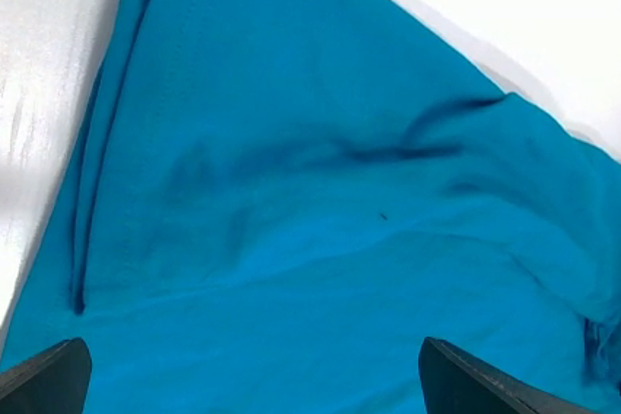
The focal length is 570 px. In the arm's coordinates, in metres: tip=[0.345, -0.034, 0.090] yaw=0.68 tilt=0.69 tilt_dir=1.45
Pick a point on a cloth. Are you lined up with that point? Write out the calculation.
Cloth: at (305, 194)
Spot straight below the gripper: (146, 254)
Error right in the picture ≈ 0.070 m
Error up in the picture ≈ 0.013 m
Picture right, in the arm's axes = (cos(yaw), sin(yaw)) = (cos(0.68), sin(0.68)) = (0.778, 0.629)
Picture up, in the arm's axes = (-sin(yaw), cos(yaw)) = (-0.629, 0.778)
Move = error right × picture right + error up × picture up = 0.070 × (0.778, 0.629) + 0.013 × (-0.629, 0.778) = (0.046, 0.054) m
Goal = tip + move = (0.345, -0.034) + (0.046, 0.054) = (0.391, 0.020) m
Distance to move = √(0.046² + 0.054²) = 0.071 m
Lined up (within 0.02 m)? 0.071 ≥ 0.02, so no
